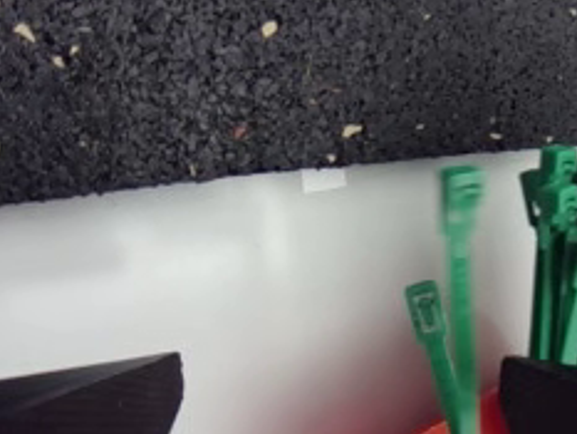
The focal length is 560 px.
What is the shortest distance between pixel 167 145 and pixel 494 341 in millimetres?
155

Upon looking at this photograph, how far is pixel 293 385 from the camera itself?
0.184 m

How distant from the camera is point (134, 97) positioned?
0.136m

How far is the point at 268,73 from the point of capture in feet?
0.487

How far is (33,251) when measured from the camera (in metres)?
0.143

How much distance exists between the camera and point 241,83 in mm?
146

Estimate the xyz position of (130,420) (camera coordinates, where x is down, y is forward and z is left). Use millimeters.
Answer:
(32, 84, 26)

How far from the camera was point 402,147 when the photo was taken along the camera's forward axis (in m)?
0.169

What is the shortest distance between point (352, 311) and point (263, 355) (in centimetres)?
3.4

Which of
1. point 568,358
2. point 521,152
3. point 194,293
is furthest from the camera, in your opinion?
point 521,152

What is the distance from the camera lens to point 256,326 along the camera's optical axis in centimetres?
17.4

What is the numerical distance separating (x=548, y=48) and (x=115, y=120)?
0.154 metres

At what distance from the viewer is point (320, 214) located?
176 millimetres

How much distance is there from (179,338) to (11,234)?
0.192ft

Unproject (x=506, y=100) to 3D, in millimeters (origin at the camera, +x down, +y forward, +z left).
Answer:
(-41, 182, -75)

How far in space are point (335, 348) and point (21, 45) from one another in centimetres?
13.5

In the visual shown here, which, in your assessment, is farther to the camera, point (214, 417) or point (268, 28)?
point (214, 417)

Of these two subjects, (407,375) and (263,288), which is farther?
(407,375)

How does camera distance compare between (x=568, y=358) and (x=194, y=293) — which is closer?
(x=568, y=358)

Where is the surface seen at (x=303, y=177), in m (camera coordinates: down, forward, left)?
(-0.012, 0.171, -0.004)

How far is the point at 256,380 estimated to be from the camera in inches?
7.00

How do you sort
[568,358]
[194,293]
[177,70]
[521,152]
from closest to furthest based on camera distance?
[568,358] < [177,70] < [194,293] < [521,152]

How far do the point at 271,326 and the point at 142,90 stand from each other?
83 mm
